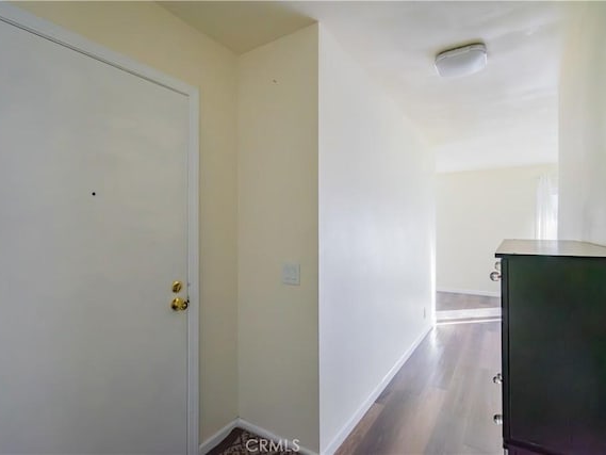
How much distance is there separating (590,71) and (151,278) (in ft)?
7.29

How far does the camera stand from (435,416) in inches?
85.2

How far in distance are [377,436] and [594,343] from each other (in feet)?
5.14

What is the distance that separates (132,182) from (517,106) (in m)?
3.07

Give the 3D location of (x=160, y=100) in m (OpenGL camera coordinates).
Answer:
(-0.70, 0.63, -1.57)

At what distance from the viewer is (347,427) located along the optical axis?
6.50 ft

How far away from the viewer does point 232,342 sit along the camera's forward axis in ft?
6.54

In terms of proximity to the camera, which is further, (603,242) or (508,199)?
(508,199)

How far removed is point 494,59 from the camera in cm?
199

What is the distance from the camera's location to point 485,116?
3.01 m

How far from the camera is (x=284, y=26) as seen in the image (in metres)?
1.72

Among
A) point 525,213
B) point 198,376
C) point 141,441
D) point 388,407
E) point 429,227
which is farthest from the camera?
point 525,213

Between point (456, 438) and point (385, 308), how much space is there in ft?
3.19

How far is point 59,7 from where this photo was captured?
48.7 inches

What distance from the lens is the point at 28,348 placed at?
3.82ft

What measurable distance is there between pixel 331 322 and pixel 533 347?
3.56ft

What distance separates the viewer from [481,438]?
1.92 m

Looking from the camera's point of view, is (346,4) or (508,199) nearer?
(346,4)

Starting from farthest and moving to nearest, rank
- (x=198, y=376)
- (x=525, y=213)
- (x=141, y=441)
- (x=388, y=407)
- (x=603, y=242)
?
(x=525, y=213)
(x=388, y=407)
(x=198, y=376)
(x=141, y=441)
(x=603, y=242)

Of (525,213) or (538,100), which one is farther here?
(525,213)

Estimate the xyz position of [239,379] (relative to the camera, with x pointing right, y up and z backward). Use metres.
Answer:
(-0.41, -0.97, -2.02)

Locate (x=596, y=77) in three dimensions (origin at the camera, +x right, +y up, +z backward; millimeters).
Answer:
(1211, 619, -1276)

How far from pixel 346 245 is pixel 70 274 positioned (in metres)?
1.40
